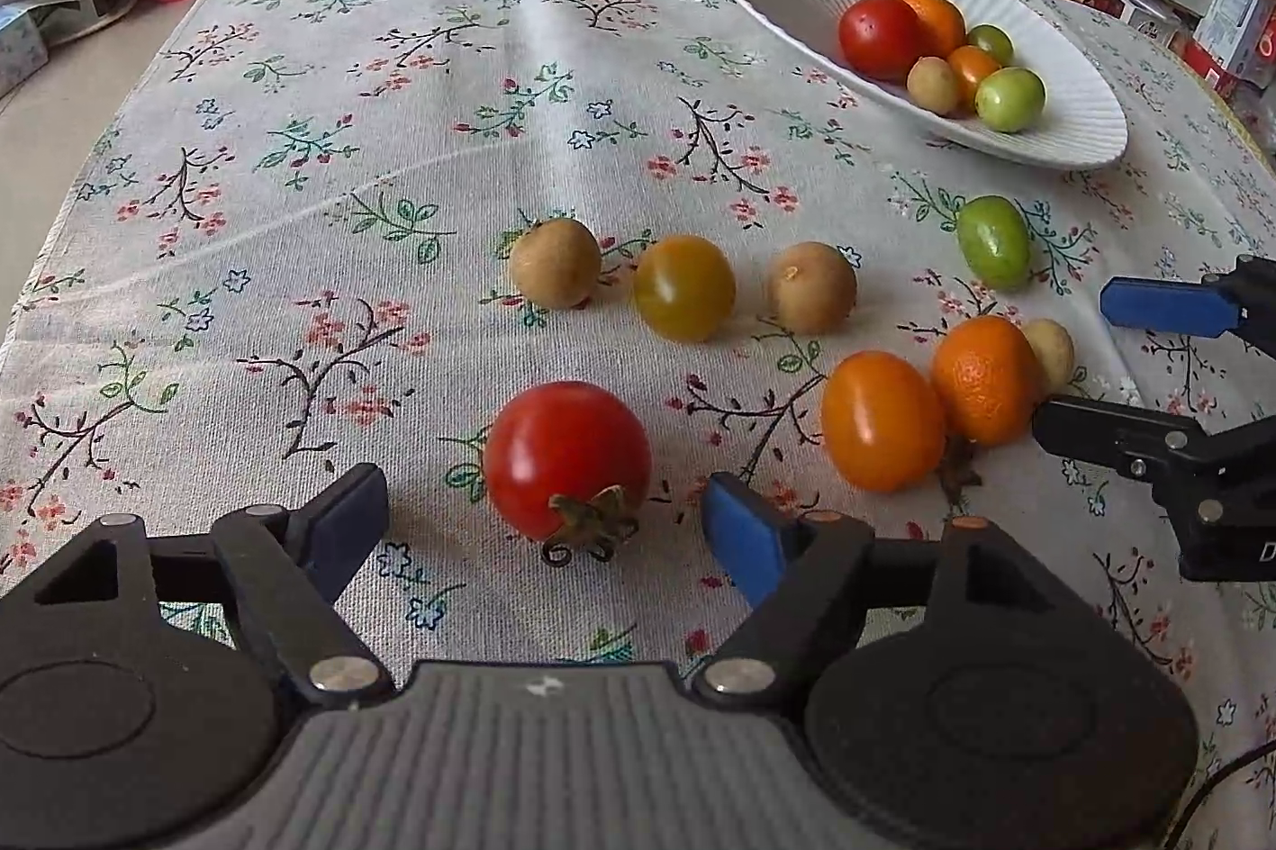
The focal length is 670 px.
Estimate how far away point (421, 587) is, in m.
0.142
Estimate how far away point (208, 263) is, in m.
0.197
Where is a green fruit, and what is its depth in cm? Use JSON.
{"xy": [991, 231], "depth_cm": 18.7}
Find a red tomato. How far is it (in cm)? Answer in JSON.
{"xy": [565, 438], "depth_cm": 13.3}
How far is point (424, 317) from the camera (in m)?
0.186
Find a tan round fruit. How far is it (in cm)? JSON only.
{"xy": [556, 264], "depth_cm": 17.5}
